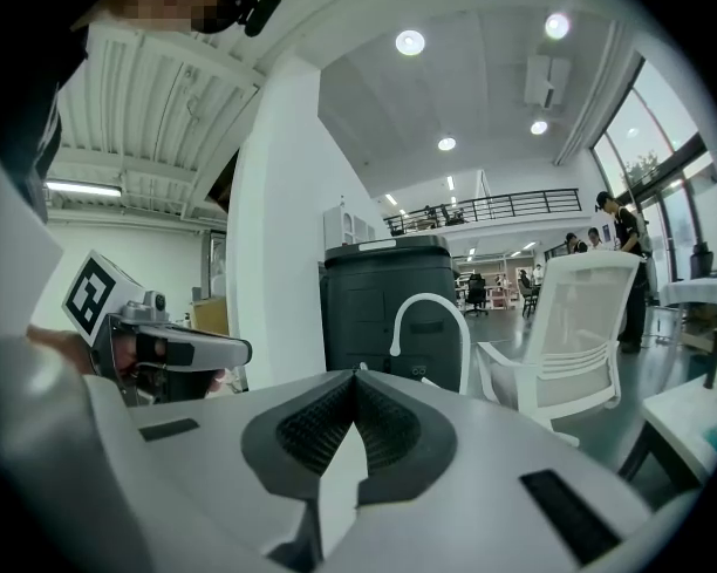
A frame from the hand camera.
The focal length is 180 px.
I'm trying to figure out how much farther back the spot at <506, 207> is than the spot at <347, 174>. Any idea? Measure in metres. Answer in JSON.
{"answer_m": 1.33}
I want the one farther from the camera, the spot at <367, 172> or the spot at <421, 400>. Answer in JSON.
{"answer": "spot at <367, 172>"}
Looking at this photo, what's the depth of the spot at <469, 220>? Measure in metres. Answer in JSON.
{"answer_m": 4.90}
For the spot at <466, 178> and the spot at <206, 367>, how much farther from the camera is the first? Measure in metres. Answer in JSON.
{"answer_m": 4.50}
